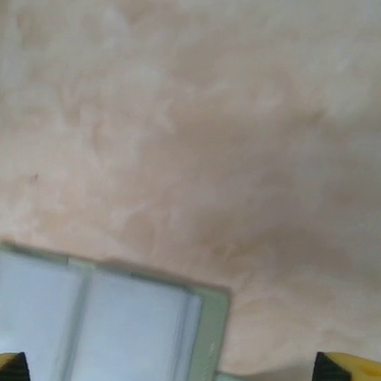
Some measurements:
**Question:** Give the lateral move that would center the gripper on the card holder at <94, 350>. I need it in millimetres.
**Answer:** It's 43 mm to the left.

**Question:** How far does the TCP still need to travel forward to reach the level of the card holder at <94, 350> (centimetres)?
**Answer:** 9.2 cm or so.

